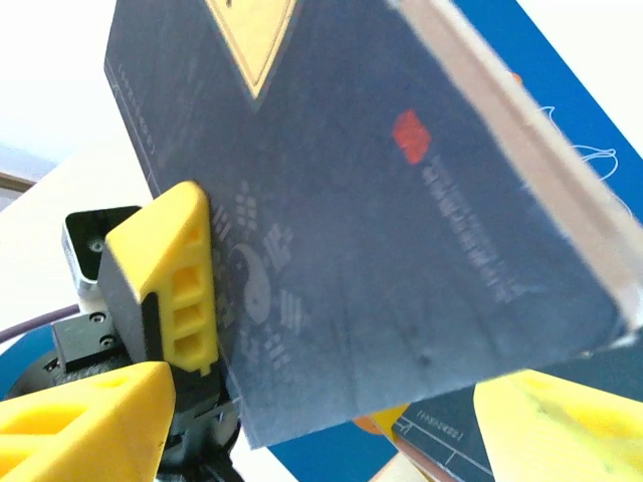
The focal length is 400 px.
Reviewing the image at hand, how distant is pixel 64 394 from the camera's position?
0.242 feet

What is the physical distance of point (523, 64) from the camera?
532 millimetres

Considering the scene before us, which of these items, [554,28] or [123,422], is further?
[554,28]

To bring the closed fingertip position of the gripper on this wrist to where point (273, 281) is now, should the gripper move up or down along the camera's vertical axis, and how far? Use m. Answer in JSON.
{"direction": "up", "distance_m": 0.023}

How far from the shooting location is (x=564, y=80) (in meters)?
0.499

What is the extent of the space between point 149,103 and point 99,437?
0.409 feet

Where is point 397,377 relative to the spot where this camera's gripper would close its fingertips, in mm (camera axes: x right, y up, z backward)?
(13, 9, 23)

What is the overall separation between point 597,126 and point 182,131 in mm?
566

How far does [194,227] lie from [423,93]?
0.292 feet

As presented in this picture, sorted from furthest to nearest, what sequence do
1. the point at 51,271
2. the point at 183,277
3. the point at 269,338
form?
the point at 51,271
the point at 183,277
the point at 269,338

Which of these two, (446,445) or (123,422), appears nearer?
(123,422)

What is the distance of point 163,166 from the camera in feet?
0.491

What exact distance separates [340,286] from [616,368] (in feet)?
0.553

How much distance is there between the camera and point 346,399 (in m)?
0.085

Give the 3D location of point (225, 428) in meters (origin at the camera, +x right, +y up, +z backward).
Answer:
(-0.041, -0.082, -0.172)

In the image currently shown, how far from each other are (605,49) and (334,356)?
0.523m

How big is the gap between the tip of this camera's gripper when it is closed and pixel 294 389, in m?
0.012

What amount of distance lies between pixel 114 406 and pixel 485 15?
62.1cm

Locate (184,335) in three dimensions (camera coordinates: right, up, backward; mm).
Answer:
(-44, -31, -129)

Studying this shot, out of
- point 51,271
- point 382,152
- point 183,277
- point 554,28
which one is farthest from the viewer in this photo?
point 51,271

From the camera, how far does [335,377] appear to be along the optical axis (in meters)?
0.087

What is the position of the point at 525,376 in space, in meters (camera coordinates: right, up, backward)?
(0.042, -0.028, -0.080)

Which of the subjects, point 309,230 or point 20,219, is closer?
point 309,230

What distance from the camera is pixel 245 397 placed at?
0.128m

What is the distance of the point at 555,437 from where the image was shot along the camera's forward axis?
63mm

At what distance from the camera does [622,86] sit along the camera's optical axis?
44.6 centimetres

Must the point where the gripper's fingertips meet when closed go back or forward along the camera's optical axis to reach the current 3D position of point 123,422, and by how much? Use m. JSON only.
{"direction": "back", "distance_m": 0.022}
